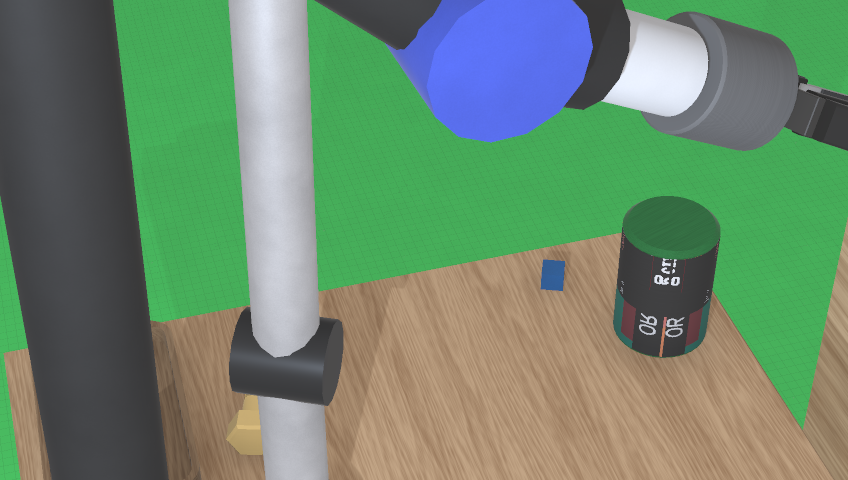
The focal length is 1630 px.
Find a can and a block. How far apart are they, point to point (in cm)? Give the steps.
Can: pixel (665, 276), depth ≈ 121.7 cm
Block: pixel (552, 275), depth ≈ 132.7 cm
Gap across the image ≈ 7.6 cm
Depth gap = 132.7 - 121.7 = 11.0 cm
Total distance = √(gap across the image² + depth gap²) = √(7.6² + 11.0²) = 13.4 cm
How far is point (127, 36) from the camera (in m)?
2.982
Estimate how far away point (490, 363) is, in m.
1.272
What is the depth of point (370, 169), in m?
2.672
